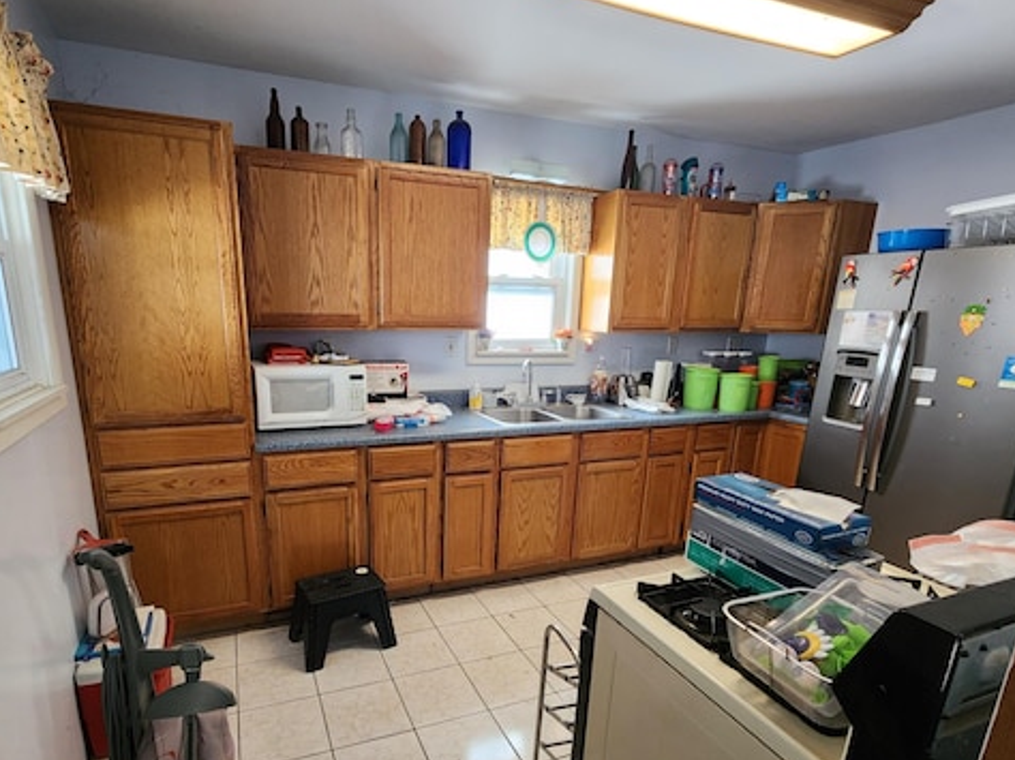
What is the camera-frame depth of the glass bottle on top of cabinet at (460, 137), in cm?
284.6
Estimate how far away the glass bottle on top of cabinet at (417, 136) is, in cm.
275.0
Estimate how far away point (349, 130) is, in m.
2.658
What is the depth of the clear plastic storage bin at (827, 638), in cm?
92.1
